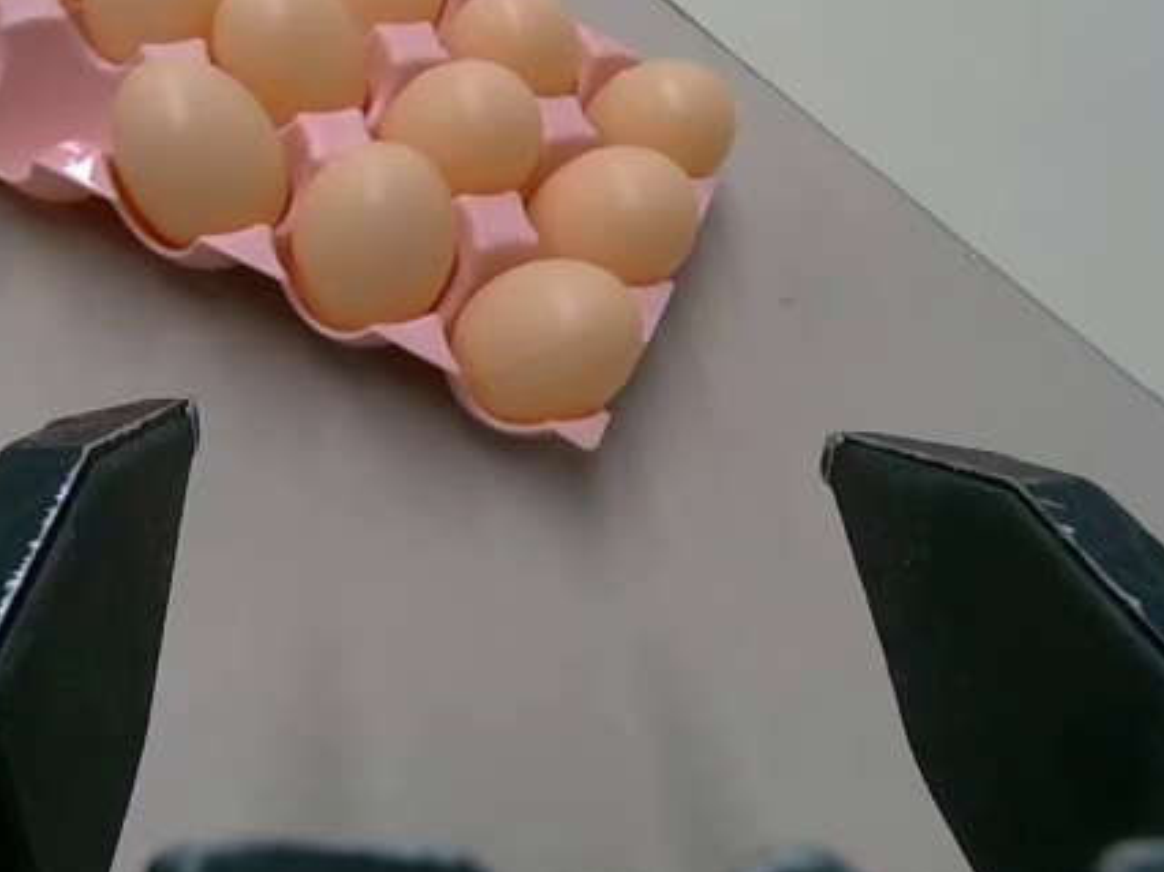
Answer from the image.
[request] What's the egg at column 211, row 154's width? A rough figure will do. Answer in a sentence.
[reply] The real width of the egg at column 211, row 154 is roughly 4 centimeters.
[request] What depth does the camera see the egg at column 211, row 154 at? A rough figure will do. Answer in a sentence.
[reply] Relative to the camera, the egg at column 211, row 154 sits at a depth of 25 centimeters.
